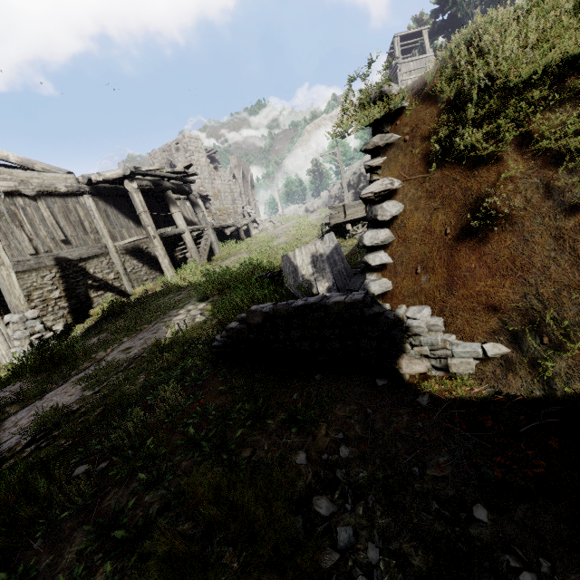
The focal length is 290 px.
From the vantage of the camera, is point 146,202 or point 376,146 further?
point 146,202

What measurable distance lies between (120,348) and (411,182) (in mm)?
6325

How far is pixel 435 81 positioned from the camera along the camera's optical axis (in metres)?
2.90

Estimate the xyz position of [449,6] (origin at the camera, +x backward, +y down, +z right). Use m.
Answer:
(-28.05, -27.39, 15.47)

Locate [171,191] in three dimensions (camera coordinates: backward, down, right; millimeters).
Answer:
(-14133, -4792, -5764)

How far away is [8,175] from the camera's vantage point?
9.49 meters

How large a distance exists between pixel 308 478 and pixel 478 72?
12.9 ft

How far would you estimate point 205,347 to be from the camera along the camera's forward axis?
5164mm

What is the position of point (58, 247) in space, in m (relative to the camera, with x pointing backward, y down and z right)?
(-10.27, -1.49, -8.20)

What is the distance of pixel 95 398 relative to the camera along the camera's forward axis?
14.3 feet

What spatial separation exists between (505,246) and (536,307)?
59 cm

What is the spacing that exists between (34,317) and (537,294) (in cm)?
1014

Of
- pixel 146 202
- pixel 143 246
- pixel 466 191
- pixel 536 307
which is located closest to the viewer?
pixel 536 307

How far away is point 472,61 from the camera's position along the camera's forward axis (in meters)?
2.95

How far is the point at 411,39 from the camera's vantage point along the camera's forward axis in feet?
89.1

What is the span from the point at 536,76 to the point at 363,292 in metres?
2.43

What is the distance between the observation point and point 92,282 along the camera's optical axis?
11.1m

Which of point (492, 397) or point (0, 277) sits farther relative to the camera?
point (0, 277)

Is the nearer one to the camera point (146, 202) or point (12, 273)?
point (12, 273)

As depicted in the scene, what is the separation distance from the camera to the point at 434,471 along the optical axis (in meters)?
2.13

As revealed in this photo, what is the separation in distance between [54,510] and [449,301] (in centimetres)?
433

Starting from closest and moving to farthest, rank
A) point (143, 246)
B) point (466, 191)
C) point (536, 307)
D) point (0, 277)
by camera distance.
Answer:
point (536, 307), point (466, 191), point (0, 277), point (143, 246)

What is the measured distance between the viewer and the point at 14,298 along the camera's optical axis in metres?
7.32
